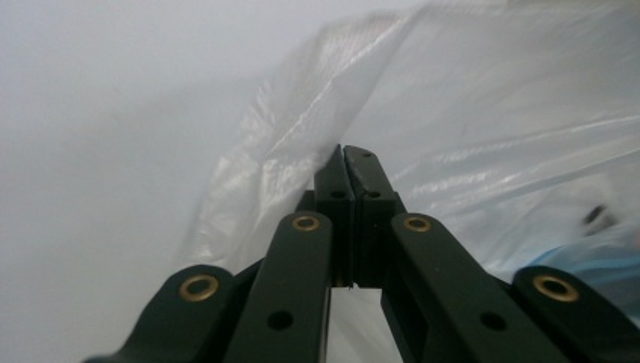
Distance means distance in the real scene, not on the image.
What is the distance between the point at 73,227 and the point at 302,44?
15.0 centimetres

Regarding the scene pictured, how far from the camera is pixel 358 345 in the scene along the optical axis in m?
0.13

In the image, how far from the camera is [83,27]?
0.16 meters

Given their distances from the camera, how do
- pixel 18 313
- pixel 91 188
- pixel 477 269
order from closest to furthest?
pixel 477 269 < pixel 18 313 < pixel 91 188

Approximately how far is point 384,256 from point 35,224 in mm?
122

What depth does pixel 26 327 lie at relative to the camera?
10.2 cm

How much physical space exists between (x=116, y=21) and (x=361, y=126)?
5.34 inches

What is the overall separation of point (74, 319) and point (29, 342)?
1.2cm

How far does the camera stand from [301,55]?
0.632ft

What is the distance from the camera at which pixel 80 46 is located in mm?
152

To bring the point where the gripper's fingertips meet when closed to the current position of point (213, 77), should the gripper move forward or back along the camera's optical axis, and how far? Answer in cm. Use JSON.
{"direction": "forward", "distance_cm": 6.0}

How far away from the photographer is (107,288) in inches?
4.44

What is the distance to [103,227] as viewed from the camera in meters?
0.12

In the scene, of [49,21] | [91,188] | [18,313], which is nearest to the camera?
[18,313]

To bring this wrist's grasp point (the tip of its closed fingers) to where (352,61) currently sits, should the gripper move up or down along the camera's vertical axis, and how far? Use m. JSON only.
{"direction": "up", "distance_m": 0.068}

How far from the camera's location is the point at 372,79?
0.644 feet

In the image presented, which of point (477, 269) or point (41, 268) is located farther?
point (41, 268)

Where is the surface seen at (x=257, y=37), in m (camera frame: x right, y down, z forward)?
(-0.037, -0.084, 0.190)

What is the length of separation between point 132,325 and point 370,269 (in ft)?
0.28

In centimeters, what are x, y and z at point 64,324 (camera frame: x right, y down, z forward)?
(-8.3, 4.6, 10.5)

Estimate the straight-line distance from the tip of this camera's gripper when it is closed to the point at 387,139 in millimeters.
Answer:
76

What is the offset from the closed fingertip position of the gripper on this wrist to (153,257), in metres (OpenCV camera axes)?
(-0.067, 0.033, 0.014)

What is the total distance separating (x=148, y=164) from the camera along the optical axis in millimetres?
137

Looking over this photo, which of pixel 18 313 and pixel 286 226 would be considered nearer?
pixel 286 226

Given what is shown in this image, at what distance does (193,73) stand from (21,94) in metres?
0.07

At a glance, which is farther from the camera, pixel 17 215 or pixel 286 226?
pixel 17 215

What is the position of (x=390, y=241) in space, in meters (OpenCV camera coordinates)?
(0.016, 0.014, 0.077)
